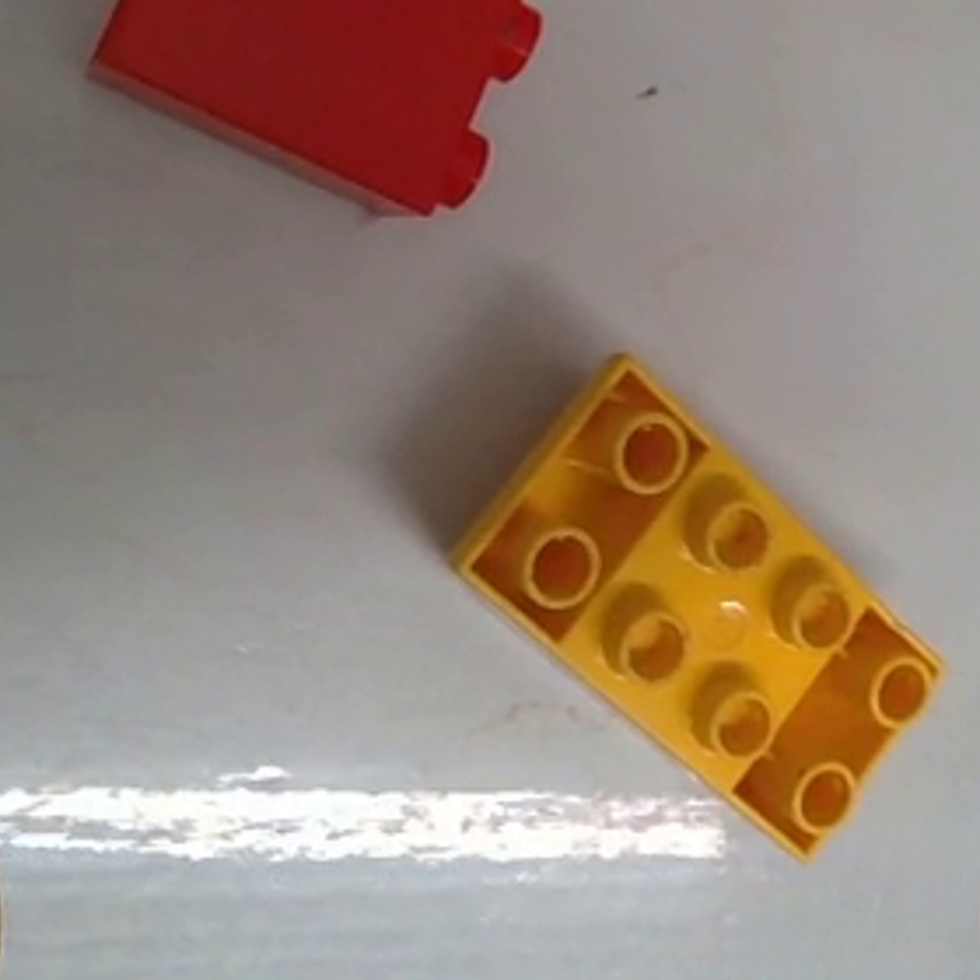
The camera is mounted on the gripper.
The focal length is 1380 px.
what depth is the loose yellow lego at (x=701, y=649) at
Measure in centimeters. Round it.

16 centimeters

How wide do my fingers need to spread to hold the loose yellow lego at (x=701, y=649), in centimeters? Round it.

3 centimeters

